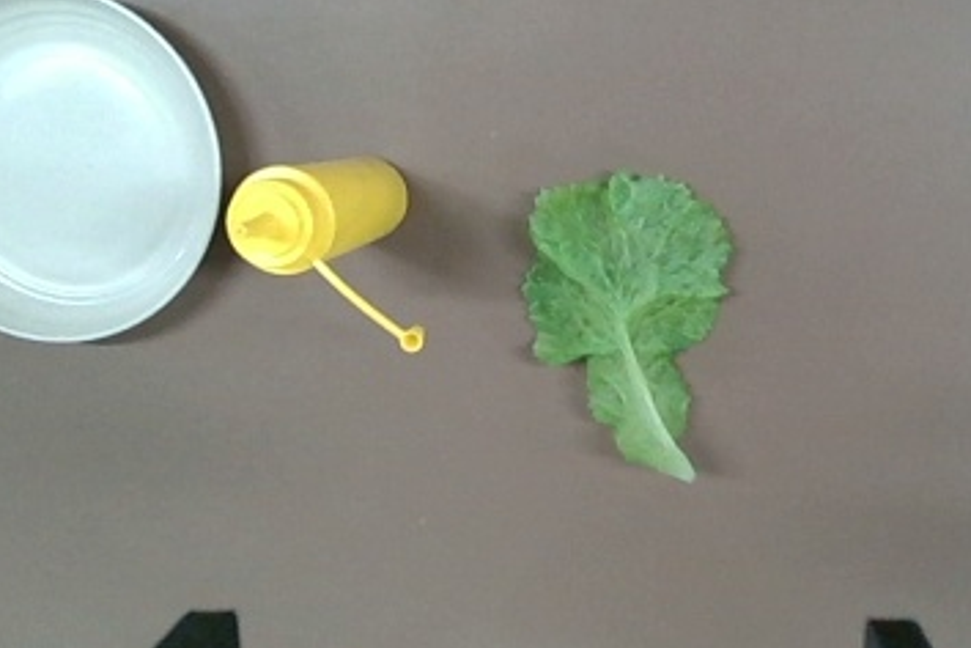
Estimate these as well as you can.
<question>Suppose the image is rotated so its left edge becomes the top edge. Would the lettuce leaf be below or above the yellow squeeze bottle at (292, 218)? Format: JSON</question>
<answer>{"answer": "below"}</answer>
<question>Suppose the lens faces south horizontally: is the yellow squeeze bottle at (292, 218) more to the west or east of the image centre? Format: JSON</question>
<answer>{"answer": "east"}</answer>
